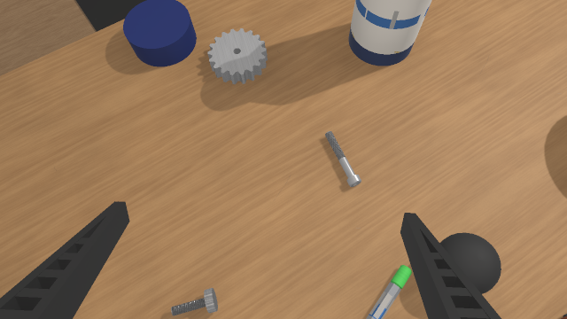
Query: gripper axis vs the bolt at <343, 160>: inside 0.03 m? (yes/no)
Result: no
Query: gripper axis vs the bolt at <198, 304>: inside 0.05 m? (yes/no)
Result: no
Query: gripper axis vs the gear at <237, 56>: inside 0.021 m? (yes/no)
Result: no
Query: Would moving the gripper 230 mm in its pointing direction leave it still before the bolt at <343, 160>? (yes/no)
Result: no
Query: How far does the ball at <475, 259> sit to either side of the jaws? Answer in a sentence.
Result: The TCP must translate sideways to align with the ball at <475, 259>, by 4.5 in right.
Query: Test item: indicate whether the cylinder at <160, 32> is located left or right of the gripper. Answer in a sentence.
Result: To bring the tool in line with the cylinder at <160, 32>, nudge it left.
